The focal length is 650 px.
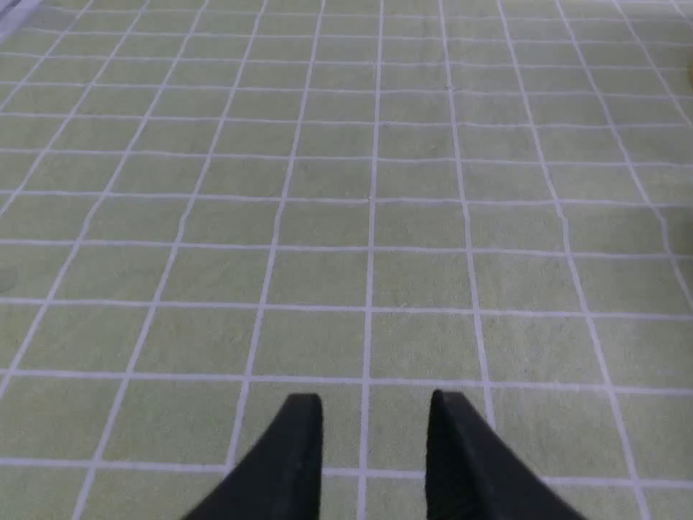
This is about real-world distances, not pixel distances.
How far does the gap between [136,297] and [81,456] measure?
8.2 cm

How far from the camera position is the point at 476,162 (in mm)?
378

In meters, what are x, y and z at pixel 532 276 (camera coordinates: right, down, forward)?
(0.088, 0.008, 0.309)

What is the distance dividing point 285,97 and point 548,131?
0.562 ft

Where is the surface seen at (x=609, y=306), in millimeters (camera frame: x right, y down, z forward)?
(118, 21, 293)

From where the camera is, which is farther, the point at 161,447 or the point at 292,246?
the point at 292,246

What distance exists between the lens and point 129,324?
11.36 inches

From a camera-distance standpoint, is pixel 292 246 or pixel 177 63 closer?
pixel 292 246

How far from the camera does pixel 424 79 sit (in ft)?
1.493

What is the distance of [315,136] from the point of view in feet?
1.317

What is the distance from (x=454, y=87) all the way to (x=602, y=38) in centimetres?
14.2

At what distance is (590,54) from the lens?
0.479 metres

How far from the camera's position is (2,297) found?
0.302 metres

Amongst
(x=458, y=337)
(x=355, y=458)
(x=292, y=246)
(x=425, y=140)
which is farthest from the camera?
(x=425, y=140)

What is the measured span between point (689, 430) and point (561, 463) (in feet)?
0.174

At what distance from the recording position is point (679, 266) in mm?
311

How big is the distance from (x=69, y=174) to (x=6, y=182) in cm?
3.4

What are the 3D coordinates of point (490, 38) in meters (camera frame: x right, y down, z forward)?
(0.110, -0.169, 0.502)

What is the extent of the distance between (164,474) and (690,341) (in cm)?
22.0

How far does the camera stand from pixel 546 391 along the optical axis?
260 millimetres

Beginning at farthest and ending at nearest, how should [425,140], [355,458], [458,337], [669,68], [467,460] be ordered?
[669,68]
[425,140]
[458,337]
[355,458]
[467,460]

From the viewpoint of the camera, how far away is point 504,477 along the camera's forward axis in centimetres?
8.5
